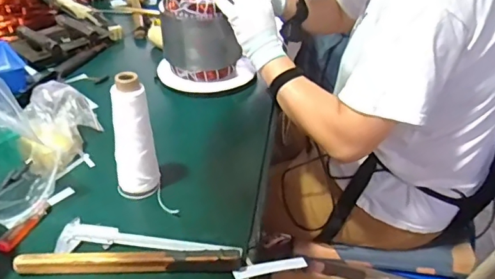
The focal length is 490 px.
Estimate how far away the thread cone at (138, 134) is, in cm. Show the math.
Opposite edges: (126, 70), (140, 199)
Actual span across the line of sight ≈ 17.4 cm
Span in pixels = √((140 - 126)² + (199 - 70)²) = 130 px
Distance from the camera = focal length · actual span / span in pixels = 490 · 17.4 / 130 = 65.6 cm
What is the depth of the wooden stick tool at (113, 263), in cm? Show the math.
Opposite edges: (12, 263), (240, 261)
Actual span across the line of sight ≈ 26.8 cm
Span in pixels = √((240 - 12)² + (263 - 261)²) = 228 px
Distance from the camera = focal length · actual span / span in pixels = 490 · 26.8 / 228 = 57.6 cm
